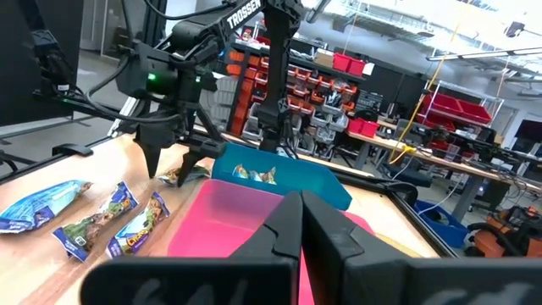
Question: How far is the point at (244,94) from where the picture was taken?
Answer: 2.41 meters

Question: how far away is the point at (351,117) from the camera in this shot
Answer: 2.30 meters

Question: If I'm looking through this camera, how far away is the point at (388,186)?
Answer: 0.76 meters

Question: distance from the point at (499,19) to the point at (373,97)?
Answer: 2.18 meters

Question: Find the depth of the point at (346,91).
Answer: 2.10 meters

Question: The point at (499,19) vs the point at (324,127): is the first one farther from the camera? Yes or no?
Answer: yes

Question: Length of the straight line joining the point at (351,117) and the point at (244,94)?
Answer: 0.95 meters

